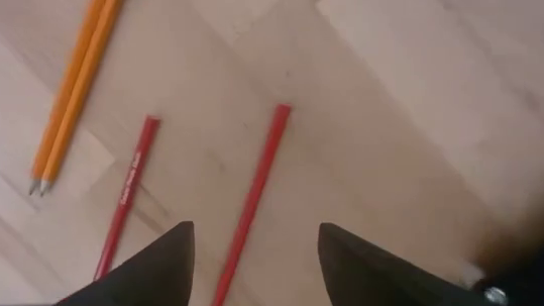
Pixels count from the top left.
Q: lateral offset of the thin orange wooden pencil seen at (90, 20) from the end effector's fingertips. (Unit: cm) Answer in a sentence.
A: Compared with the fingertips, the thin orange wooden pencil seen at (90, 20) sits off to the side by 8.8 centimetres to the left.
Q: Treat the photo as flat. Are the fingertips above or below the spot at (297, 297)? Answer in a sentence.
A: In the photo, the fingertips are above the spot at (297, 297).
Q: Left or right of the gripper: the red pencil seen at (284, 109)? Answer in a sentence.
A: In this image, the red pencil seen at (284, 109) sits on the gripper's right.
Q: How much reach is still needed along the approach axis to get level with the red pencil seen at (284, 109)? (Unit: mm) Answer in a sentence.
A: The fingertips would draw level with the red pencil seen at (284, 109) after a forward move of 84 millimetres.
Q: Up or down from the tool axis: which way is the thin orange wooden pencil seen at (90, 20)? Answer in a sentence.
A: To aim directly at the thin orange wooden pencil seen at (90, 20), the end effector must shift, in its own frame, up.
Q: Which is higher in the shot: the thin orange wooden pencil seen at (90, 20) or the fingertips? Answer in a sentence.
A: The thin orange wooden pencil seen at (90, 20) is higher in the shot.
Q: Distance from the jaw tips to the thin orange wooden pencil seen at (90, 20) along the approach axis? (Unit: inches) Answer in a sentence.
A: The approach depth from the fingertips to the thin orange wooden pencil seen at (90, 20) is about 3.9 inches.
